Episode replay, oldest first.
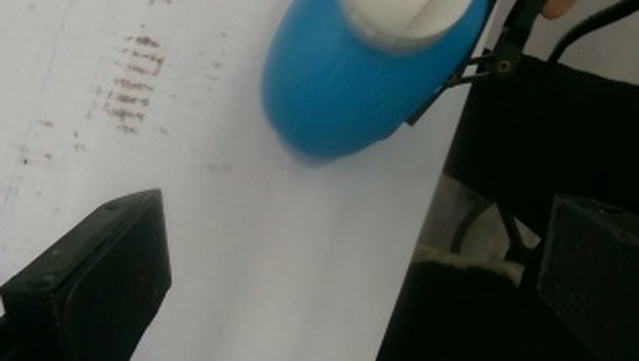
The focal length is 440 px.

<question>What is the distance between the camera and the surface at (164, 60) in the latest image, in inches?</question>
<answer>13.0 in</answer>
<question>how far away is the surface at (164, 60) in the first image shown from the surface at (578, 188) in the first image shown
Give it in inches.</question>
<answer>17.0 in</answer>
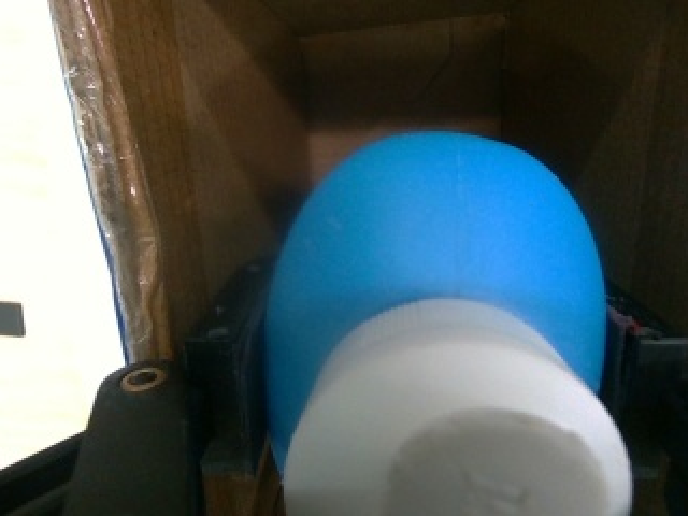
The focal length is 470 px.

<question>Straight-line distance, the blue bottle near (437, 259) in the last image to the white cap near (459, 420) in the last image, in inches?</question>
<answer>1.1 in</answer>
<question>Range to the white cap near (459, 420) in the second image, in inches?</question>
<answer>2.0 in</answer>
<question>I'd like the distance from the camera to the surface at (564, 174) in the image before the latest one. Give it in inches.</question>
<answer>19.1 in</answer>
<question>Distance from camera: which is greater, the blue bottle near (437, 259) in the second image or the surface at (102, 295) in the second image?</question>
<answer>the surface at (102, 295) in the second image</answer>
